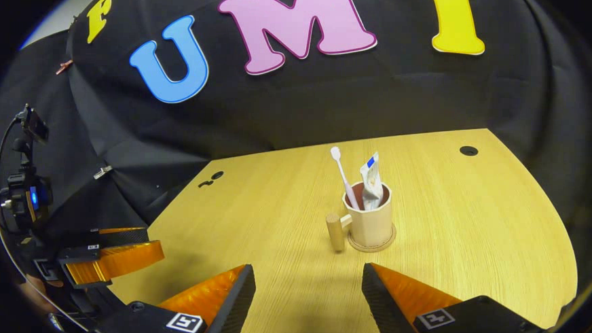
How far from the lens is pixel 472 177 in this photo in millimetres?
376

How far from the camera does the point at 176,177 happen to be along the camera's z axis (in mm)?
906

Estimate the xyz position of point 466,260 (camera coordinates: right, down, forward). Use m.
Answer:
(0.264, 0.162, 0.229)

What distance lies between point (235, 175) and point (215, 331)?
70.7 centimetres

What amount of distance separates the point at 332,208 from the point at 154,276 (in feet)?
1.677

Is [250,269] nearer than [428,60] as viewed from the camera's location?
Yes

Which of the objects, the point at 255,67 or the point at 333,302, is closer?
the point at 333,302

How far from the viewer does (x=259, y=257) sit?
1.271 ft

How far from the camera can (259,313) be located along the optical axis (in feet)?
0.891

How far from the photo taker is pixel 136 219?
87.6 cm

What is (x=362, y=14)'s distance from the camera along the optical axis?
398 mm

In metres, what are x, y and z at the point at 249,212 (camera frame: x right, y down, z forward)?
(-0.118, 0.130, 0.529)

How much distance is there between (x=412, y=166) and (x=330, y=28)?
1.472 ft

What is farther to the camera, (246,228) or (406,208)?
(246,228)

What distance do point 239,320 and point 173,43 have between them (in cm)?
77.9

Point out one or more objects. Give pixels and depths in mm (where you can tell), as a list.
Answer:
- toothpaste [371,180]: 291 mm
- black cloth wall [303,100]: 622 mm
- round coaster [371,244]: 327 mm
- toothbrush [343,176]

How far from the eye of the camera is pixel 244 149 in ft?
2.662

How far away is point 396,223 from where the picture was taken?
36.0cm
